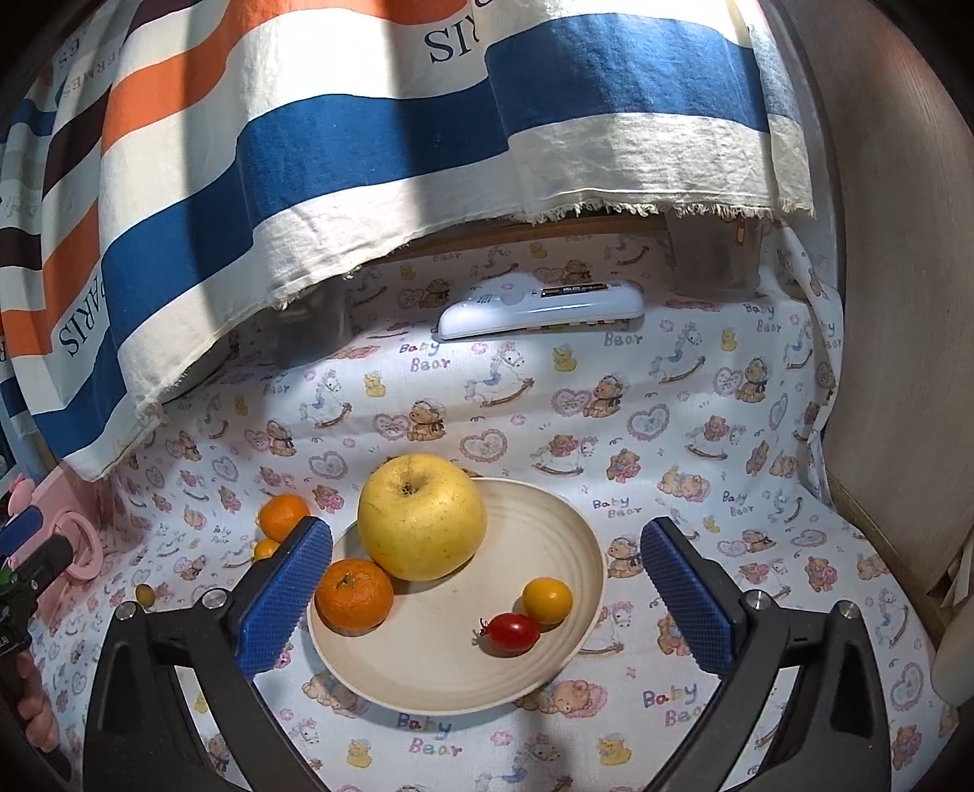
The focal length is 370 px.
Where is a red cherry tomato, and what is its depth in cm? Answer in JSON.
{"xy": [509, 632], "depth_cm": 17.7}
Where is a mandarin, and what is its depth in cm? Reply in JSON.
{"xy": [353, 594], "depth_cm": 19.5}
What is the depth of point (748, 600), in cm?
5.9
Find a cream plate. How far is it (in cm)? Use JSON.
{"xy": [566, 634], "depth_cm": 18.2}
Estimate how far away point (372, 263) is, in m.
0.36
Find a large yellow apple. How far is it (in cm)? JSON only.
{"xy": [422, 516], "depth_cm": 20.8}
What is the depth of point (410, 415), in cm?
26.7
